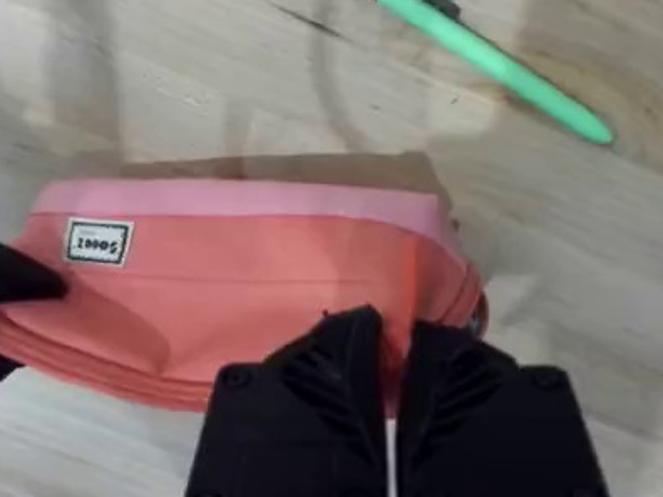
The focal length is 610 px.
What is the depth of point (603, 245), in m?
0.292
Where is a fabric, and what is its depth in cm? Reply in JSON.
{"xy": [208, 265], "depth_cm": 25.3}
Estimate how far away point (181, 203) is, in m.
0.269
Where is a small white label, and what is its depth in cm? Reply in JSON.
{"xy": [97, 238], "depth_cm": 27.1}
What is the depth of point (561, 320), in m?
0.316
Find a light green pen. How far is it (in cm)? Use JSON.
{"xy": [439, 22], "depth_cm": 24.5}
